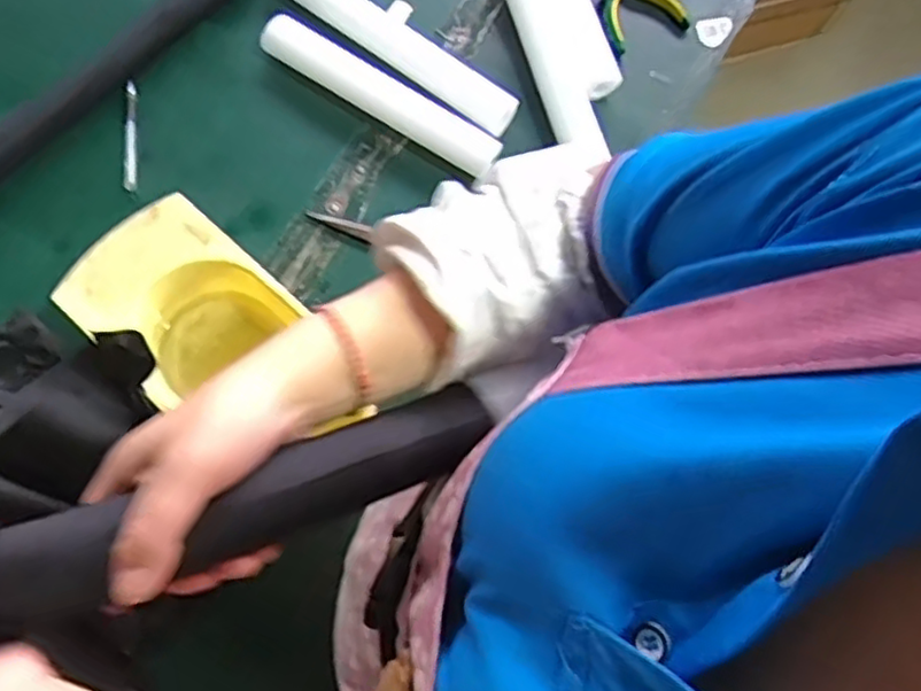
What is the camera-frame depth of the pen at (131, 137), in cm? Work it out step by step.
Opposite edges: (130, 80), (130, 193)
Actual size across the view ≈ 12.2 cm
Apparent size = 193 − 80 = 113 px
Focal length ≈ 740 px
Depth = focal length × actual size / apparent size = 740 × 12.2 / 113 = 79.9 cm
